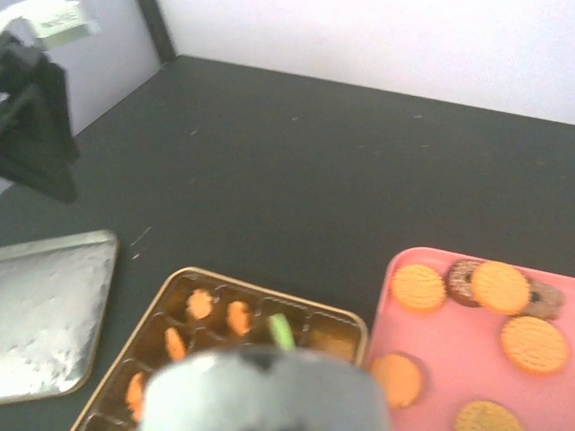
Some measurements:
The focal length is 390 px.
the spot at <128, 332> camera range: 14.9 inches
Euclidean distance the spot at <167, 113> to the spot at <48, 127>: 15.1 inches
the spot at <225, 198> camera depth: 19.0 inches
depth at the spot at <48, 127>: 10.5 inches
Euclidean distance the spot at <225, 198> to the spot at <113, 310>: 7.0 inches
